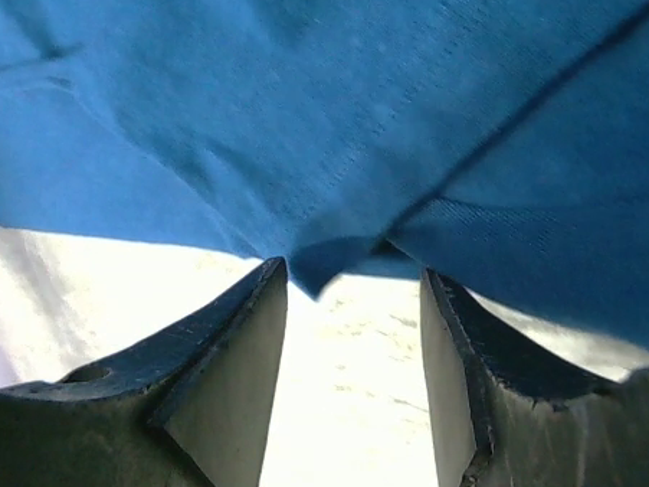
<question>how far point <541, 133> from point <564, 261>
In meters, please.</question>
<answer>0.029 m.</answer>
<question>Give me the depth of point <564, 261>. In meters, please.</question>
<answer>0.117 m.</answer>
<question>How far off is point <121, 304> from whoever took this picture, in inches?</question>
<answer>13.8 in.</answer>
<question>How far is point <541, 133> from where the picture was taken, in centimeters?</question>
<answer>10.6 cm.</answer>
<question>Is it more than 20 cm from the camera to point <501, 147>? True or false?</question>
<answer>False.</answer>
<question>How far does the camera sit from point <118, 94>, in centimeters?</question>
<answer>17.7 cm.</answer>
